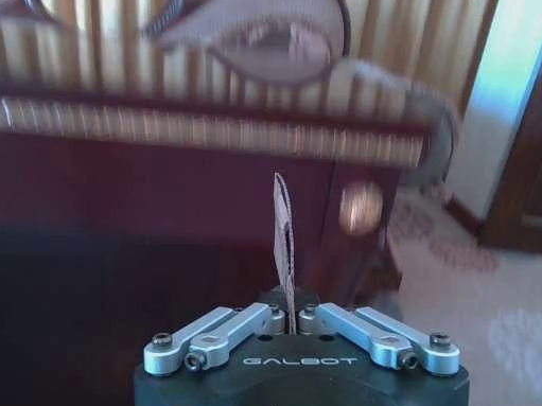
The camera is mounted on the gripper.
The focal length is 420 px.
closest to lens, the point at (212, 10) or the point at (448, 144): the point at (448, 144)
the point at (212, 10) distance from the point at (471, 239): 5.2 feet
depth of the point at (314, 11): 5.8 feet
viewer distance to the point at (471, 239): 6.5 feet
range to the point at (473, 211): 6.7 feet
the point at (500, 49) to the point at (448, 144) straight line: 3.6 feet
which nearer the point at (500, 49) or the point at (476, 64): the point at (500, 49)
